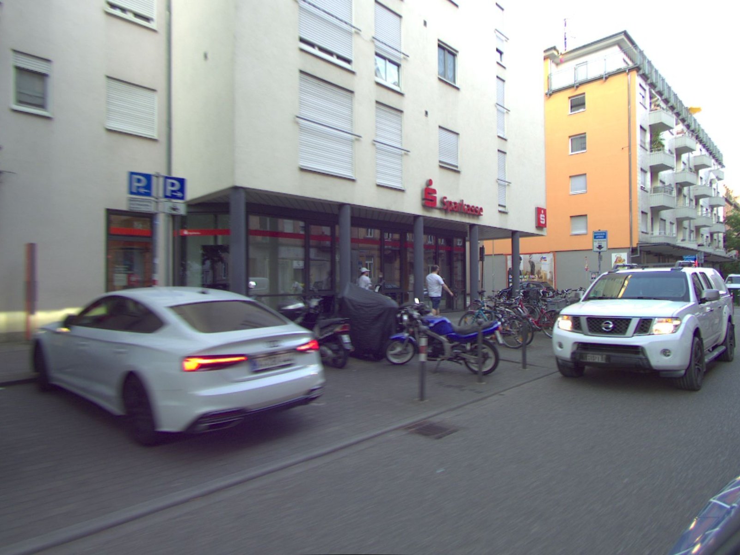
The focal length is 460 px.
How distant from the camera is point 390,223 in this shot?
15.6 metres

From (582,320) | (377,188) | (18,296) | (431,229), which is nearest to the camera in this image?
(582,320)

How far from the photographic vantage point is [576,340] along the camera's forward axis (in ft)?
22.6

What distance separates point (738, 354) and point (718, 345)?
2.34ft

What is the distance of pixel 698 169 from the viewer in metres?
38.3

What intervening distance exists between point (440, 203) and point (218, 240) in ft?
22.8

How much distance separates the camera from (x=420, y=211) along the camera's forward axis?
14024 millimetres

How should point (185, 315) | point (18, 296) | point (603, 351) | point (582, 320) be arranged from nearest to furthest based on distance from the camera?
point (185, 315) → point (603, 351) → point (582, 320) → point (18, 296)

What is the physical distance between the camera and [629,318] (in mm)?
7067

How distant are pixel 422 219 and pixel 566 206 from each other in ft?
74.5

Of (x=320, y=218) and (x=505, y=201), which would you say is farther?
(x=505, y=201)

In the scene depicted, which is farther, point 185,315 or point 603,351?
point 603,351

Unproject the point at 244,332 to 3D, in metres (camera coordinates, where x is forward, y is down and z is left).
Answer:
(4.26, 0.50, 1.17)

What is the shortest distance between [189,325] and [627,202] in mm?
32218

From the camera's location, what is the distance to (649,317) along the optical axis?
6439 mm

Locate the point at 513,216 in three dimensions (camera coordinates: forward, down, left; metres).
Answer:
(18.24, -2.32, -5.63)

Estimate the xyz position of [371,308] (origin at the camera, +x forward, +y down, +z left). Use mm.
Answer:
(8321, 538, -10)

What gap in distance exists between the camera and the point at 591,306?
6.99 metres

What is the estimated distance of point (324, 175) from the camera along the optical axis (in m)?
11.2

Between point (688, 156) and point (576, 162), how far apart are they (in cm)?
1554

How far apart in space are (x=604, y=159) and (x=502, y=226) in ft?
58.1

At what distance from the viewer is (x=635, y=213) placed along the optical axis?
29905mm

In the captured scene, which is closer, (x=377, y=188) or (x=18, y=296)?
(x=18, y=296)
